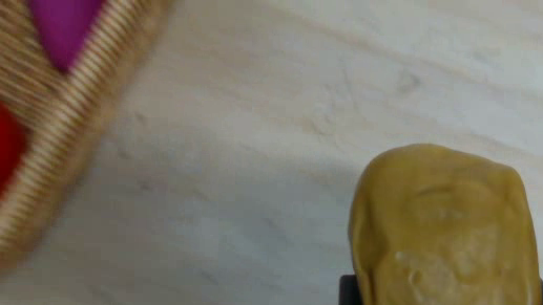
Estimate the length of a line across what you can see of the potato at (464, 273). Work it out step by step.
Real size ≈ 4.6 cm
Edge pixels: (359, 287), (537, 265)
Size in pixels = sqrt((537 - 359)^2 + (287 - 265)^2) = 179 px
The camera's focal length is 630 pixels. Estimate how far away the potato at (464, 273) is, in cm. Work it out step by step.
Depth = focal length * real size / size in pixels = 630 * 4.6 / 179 = 16.2 cm
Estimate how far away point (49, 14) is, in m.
0.246
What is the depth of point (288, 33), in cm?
28.3
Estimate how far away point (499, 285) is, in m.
0.157
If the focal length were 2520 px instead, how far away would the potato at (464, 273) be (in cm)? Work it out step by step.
Depth = focal length * real size / size in pixels = 2520 * 4.6 / 179 = 64.8 cm
